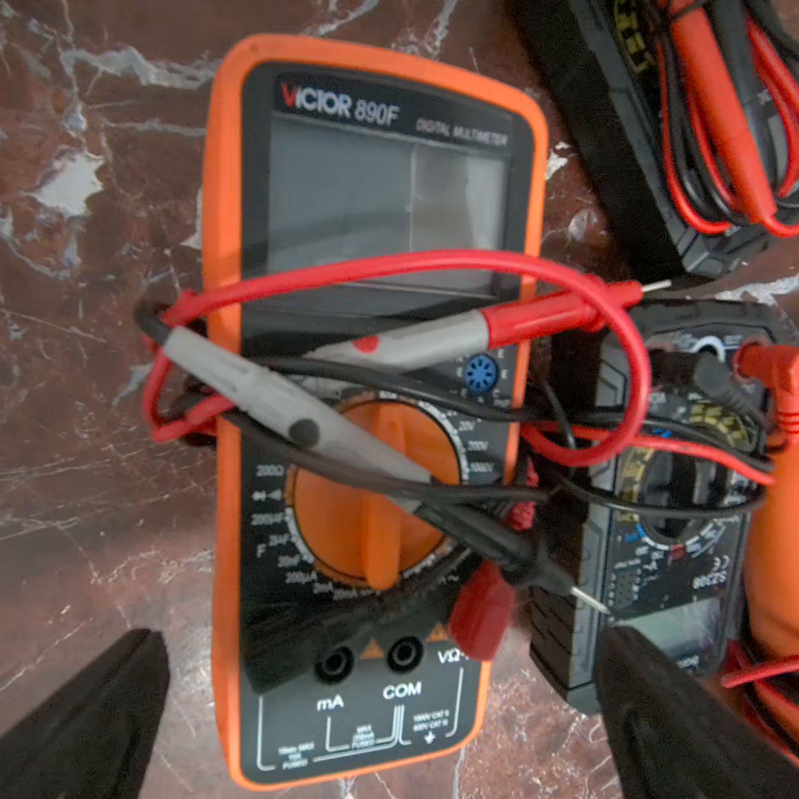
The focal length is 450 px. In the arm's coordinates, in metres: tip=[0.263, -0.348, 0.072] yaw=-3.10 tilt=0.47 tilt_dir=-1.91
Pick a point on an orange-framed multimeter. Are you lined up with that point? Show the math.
Orange-framed multimeter: at (371, 151)
Going straight down, the gripper lands at: (370, 621)
Gap right in the image ≈ 0.000 m
Gap up in the image ≈ 0.101 m
Image right, in the arm's axes = (cos(yaw), sin(yaw)) = (cos(-3.10), sin(-3.10)) = (-0.999, -0.042)
Image up, in the arm's axes = (-sin(yaw), cos(yaw)) = (0.042, -0.999)
Move = gap right × image right + gap up × image up = 0.000 × (-0.999, -0.042) + 0.101 × (0.042, -0.999) = (0.004, -0.101) m
Target = tip + move = (0.263, -0.348) + (0.004, -0.101) = (0.267, -0.449) m
Length of the move = √(0.004² + (-0.101)²) = 0.101 m
Lined up (within 0.02 m)? 0.101 ≥ 0.02, so no
